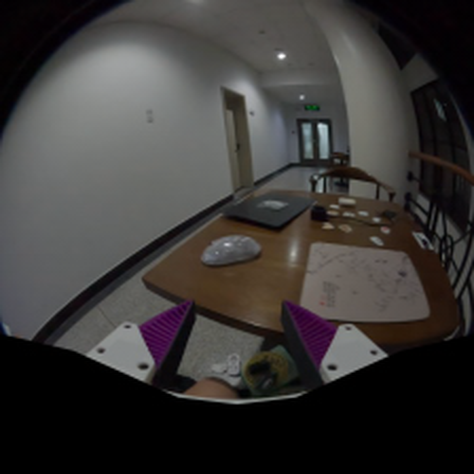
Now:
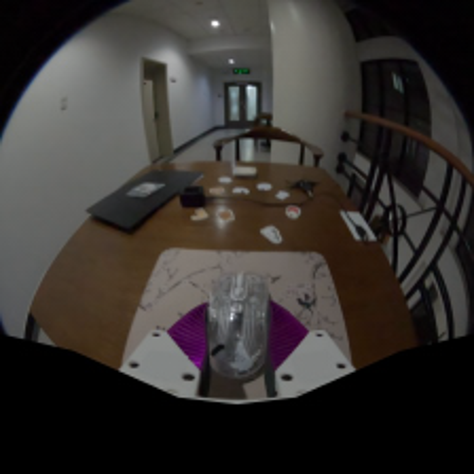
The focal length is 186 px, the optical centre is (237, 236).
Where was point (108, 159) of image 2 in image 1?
[194, 182]
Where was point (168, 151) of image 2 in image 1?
[249, 183]
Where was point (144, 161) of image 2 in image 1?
[228, 190]
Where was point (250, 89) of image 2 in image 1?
[322, 127]
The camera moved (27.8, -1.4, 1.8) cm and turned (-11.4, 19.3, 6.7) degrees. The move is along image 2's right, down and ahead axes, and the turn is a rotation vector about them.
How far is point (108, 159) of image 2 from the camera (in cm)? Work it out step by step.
In image 1: (194, 182)
Lens distortion: too large to triangulate
Depth by eye ~ 179.3 cm
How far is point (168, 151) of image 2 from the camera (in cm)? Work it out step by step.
In image 1: (249, 183)
Lens distortion: too large to triangulate
Depth by eye ~ 342.6 cm
